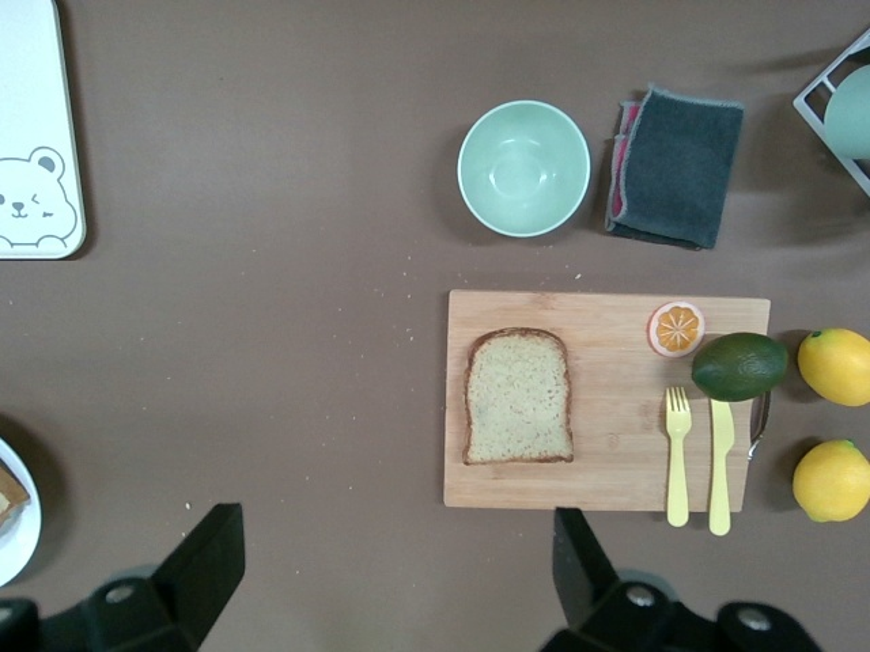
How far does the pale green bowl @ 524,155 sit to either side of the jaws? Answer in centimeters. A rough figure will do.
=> Right 10 cm.
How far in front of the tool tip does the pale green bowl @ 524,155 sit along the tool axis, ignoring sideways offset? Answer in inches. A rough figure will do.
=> About 14 in.
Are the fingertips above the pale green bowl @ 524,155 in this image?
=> No.
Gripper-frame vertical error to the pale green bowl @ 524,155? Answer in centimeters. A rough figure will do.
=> Up 19 cm.
